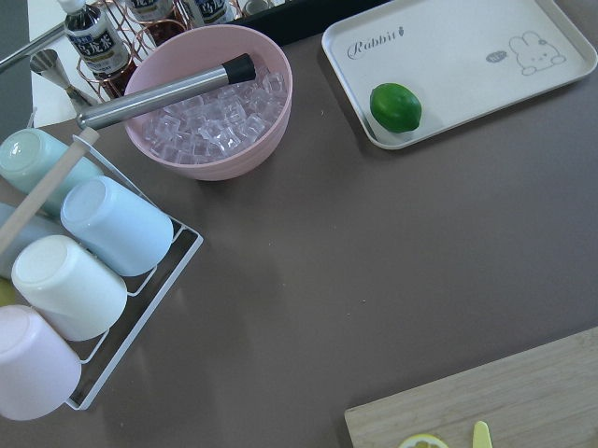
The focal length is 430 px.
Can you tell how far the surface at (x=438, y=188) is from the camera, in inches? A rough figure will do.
20 in
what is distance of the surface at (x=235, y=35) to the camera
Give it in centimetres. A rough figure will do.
53 cm
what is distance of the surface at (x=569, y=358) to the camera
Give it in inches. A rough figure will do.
16 in
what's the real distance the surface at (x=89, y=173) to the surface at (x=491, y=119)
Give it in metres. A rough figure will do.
0.48 m
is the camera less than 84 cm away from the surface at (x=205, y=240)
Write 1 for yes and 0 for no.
1
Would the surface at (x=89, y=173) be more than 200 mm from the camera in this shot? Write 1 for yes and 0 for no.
1
